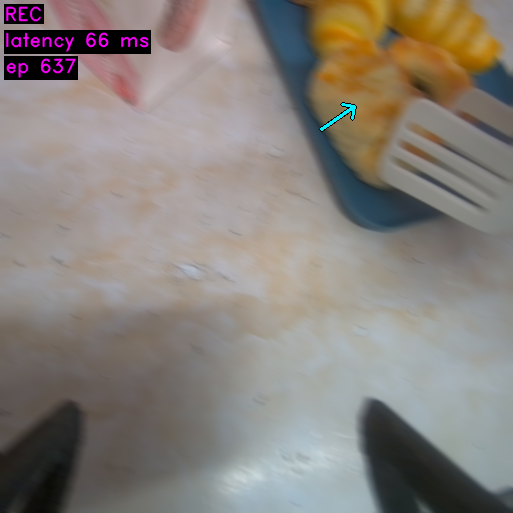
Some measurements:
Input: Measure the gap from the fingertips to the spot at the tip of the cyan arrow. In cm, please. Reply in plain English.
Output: It measures 21.2 cm.
